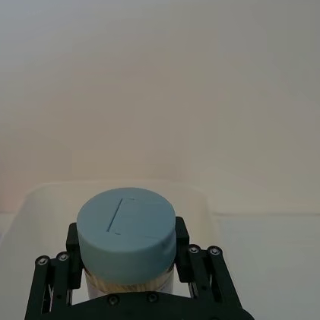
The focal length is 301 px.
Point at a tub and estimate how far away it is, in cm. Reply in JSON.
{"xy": [126, 223], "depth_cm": 13.1}
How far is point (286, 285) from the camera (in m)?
0.342
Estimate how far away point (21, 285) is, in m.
0.303
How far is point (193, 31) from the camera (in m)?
0.327
